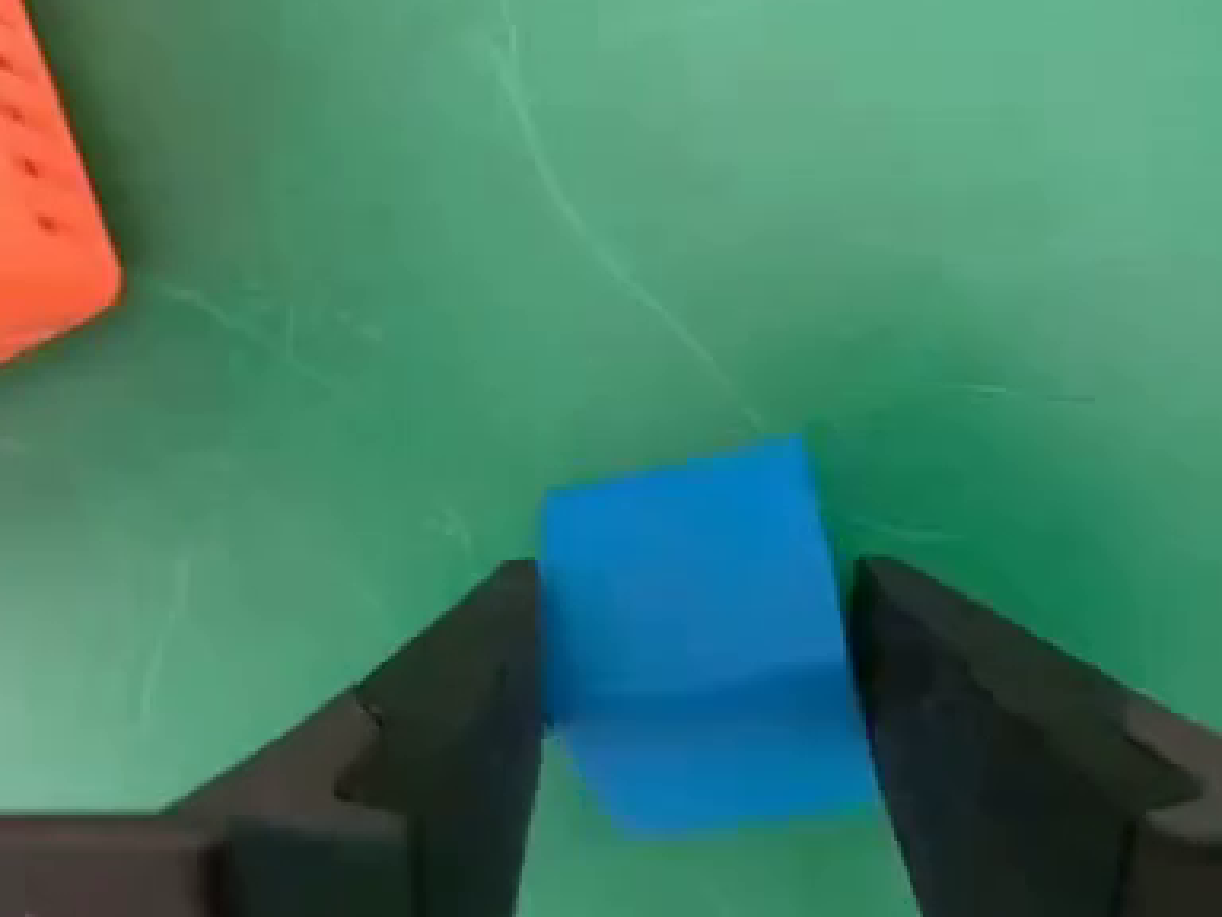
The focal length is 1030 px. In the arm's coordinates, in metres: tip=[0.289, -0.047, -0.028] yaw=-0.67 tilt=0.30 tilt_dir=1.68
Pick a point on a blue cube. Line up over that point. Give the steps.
Blue cube: pixel (688, 628)
Spot straight below the gripper: (686, 596)
Gap right in the image: about 0.002 m
Gap up in the image: about 0.001 m
Image right, in the arm's axes = (cos(yaw), sin(yaw)) = (cos(-0.67), sin(-0.67)) = (0.784, -0.621)
Image up, in the arm's axes = (-sin(yaw), cos(yaw)) = (0.621, 0.784)
Move = gap right * image right + gap up * image up = 0.002 * (0.784, -0.621) + 0.001 * (0.621, 0.784) = (0.002, 0.000) m
Goal = tip + move = (0.289, -0.047) + (0.002, 0.000) = (0.291, -0.047) m
Length of the move = sqrt(0.002^2 + 0.000^2) = 0.002 m
Lined up before the move (within 0.02 m)? 0.002 < 0.02, so yes
